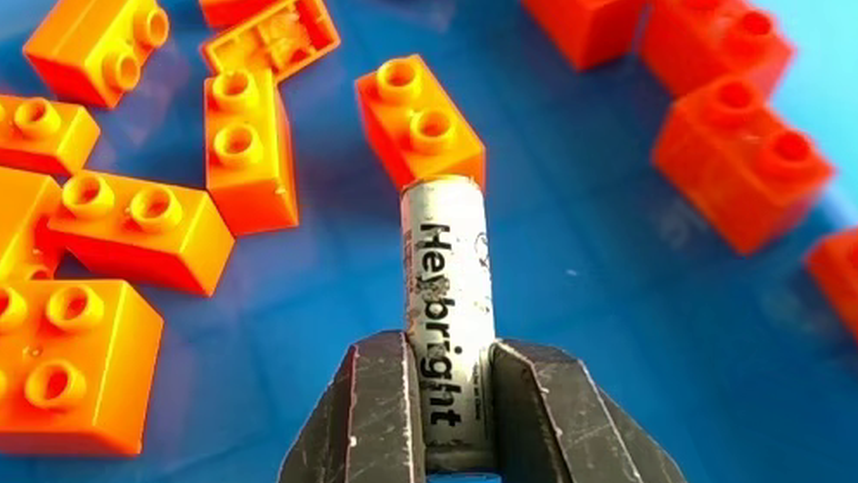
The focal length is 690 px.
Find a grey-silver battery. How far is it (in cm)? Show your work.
Pixel: (447, 264)
Edge pixels: (407, 326), (493, 322)
Size in the image = √((493 − 407)² + (326 − 322)²) = 86 px
Physical size ≈ 1.3 cm
Depth = focal length × physical size ÷ size in the image = 690 × 1.3 ÷ 86 = 10.4 cm
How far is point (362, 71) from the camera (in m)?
0.177
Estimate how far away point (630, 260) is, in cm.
14.7
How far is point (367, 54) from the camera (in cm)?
17.9
